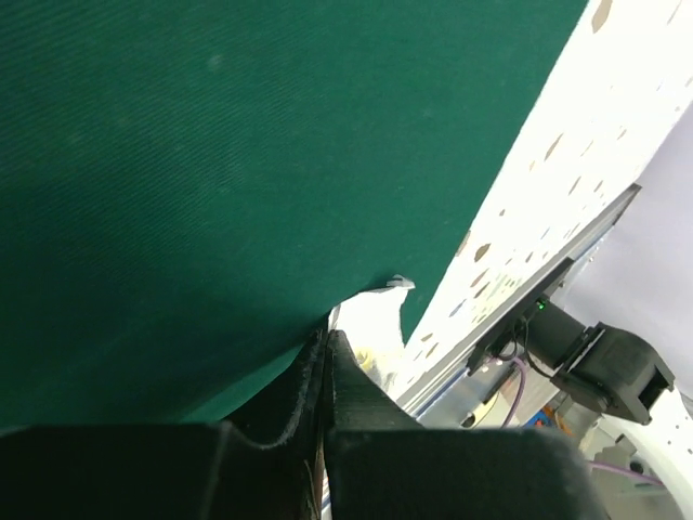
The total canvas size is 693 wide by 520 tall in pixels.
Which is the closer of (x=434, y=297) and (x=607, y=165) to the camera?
(x=434, y=297)

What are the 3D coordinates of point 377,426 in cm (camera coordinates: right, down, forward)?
(0.4, 2.7, 7.1)

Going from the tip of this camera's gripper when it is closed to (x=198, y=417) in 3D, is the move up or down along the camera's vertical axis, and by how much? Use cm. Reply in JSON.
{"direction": "down", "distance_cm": 2.3}

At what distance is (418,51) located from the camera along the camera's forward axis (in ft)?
0.32

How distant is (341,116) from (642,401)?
46.4 centimetres

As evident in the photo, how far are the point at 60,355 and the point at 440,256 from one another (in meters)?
0.15

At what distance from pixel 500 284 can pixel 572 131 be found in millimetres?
147

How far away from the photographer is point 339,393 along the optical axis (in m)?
0.09

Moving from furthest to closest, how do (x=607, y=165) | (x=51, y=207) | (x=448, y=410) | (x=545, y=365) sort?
(x=448, y=410) > (x=545, y=365) > (x=607, y=165) > (x=51, y=207)

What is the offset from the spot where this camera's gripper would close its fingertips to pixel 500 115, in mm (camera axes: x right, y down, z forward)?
(61, -77, 1)

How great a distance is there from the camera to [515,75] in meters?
0.14

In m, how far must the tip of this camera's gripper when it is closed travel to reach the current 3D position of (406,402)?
0.25

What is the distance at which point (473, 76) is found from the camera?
12.1 cm

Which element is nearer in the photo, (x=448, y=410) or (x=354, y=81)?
(x=354, y=81)

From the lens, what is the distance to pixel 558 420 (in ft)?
8.57

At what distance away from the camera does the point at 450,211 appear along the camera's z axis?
17.0cm

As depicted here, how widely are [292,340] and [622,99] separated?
10.37 inches

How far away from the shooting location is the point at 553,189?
282 millimetres

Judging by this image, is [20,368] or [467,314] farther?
[467,314]

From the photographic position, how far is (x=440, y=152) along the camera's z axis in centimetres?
13.4

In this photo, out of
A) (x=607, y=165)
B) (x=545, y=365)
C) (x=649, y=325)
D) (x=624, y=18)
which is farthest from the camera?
(x=649, y=325)

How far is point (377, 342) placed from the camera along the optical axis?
184mm

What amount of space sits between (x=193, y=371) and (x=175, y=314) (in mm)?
24

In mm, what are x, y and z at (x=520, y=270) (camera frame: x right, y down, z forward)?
(148, 6, 375)

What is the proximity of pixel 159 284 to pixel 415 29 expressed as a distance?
3.05 inches

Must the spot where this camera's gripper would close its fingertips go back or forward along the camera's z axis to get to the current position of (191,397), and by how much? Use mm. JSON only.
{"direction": "back", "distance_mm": 29}

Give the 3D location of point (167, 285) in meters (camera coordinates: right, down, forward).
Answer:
(-0.039, 0.005, 0.087)
